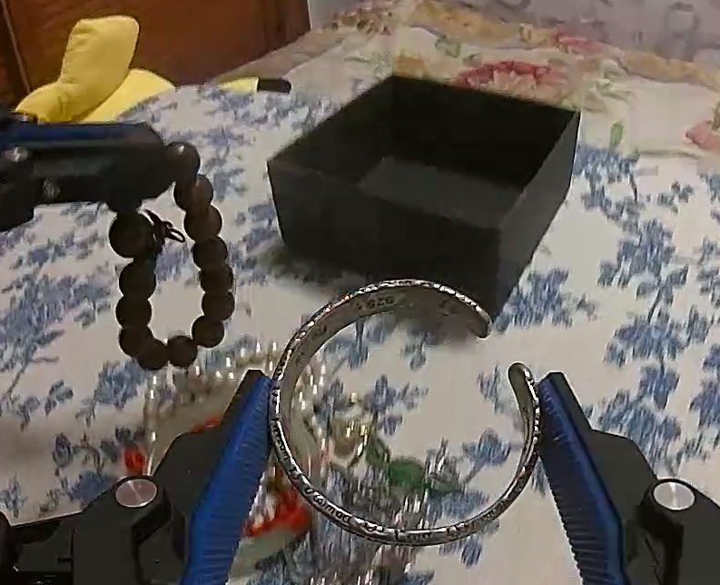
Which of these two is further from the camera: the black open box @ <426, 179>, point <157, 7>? point <157, 7>
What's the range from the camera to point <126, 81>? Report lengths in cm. 71.3
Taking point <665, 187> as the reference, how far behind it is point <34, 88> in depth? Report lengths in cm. 50.0
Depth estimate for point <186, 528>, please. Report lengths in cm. 7.7
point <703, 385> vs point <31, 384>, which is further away point <31, 384>
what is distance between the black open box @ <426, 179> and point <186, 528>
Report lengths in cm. 30.3
